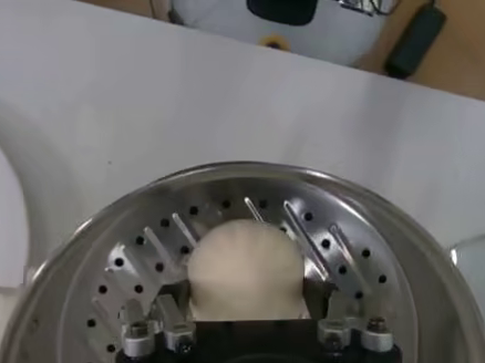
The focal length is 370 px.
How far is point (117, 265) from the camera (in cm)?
27.3
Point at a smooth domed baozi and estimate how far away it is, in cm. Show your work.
Pixel: (246, 265)
Edge pixels: (188, 273), (303, 267)
Apparent span = sqrt((303 - 188)^2 + (273 - 267)^2) = 115 px
Physical span ≈ 7.6 cm
Depth = focal length * physical span / apparent span = 370 * 7.6 / 115 = 24.5 cm
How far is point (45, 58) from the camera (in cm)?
39.5
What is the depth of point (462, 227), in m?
0.44
